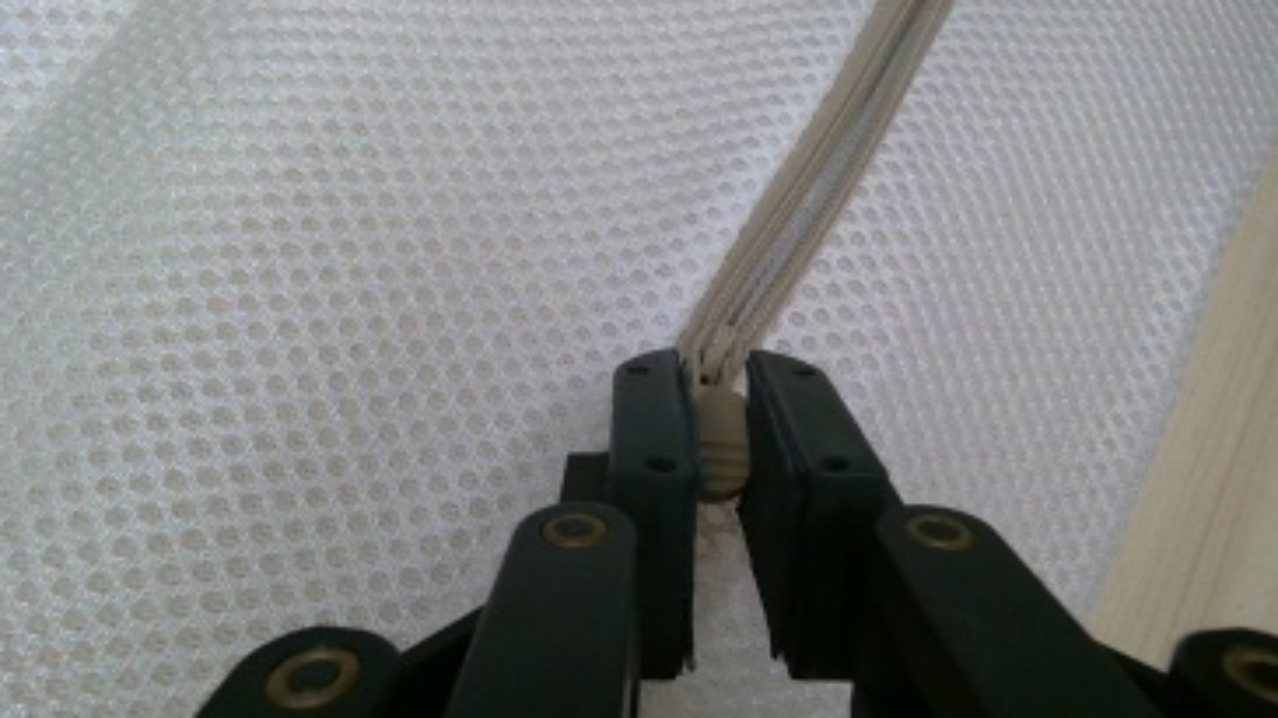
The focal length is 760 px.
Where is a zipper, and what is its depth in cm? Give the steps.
Position in the image: (793, 215)
Edges: (782, 168), (842, 204)
Apparent size = √((842 - 782)² + (204 - 168)²) = 70 px
Actual size ≈ 1.3 cm
Depth = focal length · actual size / apparent size = 760 · 1.3 / 70 = 14.1 cm
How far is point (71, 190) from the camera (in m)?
0.124
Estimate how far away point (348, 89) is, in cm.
13.3
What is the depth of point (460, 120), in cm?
13.5
